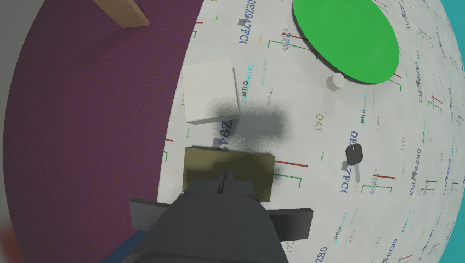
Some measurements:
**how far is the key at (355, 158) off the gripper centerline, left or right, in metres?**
right 0.159

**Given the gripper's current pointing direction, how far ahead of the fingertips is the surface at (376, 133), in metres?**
0.035

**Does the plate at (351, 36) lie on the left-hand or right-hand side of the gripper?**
right

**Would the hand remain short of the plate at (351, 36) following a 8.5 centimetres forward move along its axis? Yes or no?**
no

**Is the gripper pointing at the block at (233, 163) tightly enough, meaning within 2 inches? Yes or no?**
yes

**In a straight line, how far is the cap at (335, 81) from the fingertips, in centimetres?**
16.4

